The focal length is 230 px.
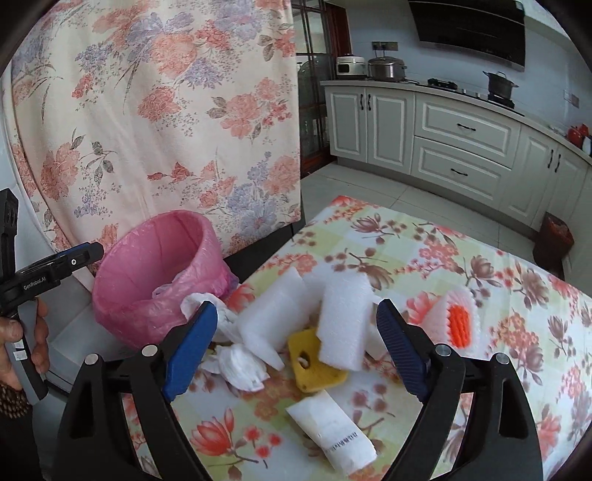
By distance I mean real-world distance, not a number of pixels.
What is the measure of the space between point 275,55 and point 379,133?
130.8 cm

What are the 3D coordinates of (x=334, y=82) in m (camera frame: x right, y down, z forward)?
(0.291, -1.272, 1.446)

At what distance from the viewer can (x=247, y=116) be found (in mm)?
477

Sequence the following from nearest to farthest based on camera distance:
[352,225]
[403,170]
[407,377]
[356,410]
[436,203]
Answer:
1. [407,377]
2. [356,410]
3. [352,225]
4. [436,203]
5. [403,170]

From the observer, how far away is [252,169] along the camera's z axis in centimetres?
55.9

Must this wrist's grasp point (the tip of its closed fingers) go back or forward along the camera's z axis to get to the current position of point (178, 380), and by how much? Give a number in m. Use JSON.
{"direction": "back", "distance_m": 0.067}

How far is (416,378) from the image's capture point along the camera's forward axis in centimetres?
6.3

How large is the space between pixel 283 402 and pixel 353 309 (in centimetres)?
13.2

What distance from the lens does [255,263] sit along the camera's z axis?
72.7 cm

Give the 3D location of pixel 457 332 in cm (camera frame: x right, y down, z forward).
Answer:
(11.4, 6.3, 12.5)

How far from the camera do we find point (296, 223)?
31.85 inches

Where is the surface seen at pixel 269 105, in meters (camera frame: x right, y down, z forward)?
(-0.072, -0.354, 0.502)

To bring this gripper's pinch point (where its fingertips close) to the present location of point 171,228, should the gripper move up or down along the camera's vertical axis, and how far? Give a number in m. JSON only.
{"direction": "up", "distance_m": 0.068}

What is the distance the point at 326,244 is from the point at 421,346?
0.993 ft

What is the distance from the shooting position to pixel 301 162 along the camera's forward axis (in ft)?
6.383

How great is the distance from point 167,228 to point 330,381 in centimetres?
39.5

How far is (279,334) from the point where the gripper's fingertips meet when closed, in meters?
0.111

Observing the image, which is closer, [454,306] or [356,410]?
[454,306]

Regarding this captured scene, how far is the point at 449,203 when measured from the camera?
139.6cm

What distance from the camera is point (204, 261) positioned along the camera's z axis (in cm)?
28.1

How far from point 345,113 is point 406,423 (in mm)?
1896

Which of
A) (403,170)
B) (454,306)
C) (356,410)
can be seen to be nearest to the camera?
(454,306)

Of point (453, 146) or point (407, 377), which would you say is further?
point (453, 146)

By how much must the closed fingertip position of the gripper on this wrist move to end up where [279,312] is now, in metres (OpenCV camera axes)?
(-0.019, 0.032, 0.094)

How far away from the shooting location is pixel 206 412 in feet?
0.640

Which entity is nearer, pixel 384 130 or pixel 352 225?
pixel 352 225

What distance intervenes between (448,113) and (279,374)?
159.3 centimetres
